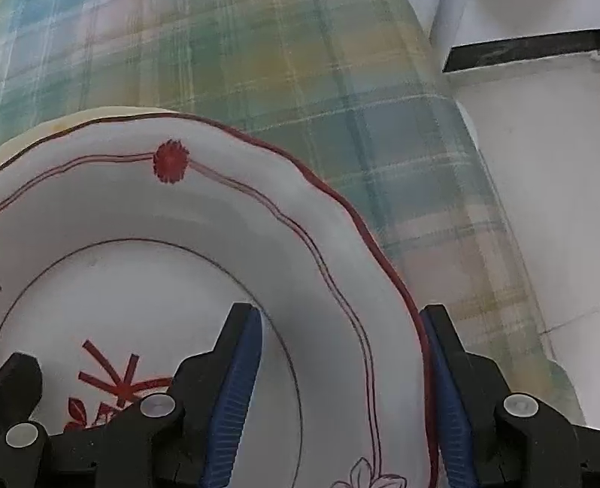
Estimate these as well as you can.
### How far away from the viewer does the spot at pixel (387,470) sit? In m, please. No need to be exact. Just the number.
0.10

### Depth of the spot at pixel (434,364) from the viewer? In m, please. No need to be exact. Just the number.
0.10

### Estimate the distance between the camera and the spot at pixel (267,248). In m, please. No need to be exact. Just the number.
0.13

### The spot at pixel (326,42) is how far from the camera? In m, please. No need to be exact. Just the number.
0.20

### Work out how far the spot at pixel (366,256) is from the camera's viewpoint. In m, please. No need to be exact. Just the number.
0.11

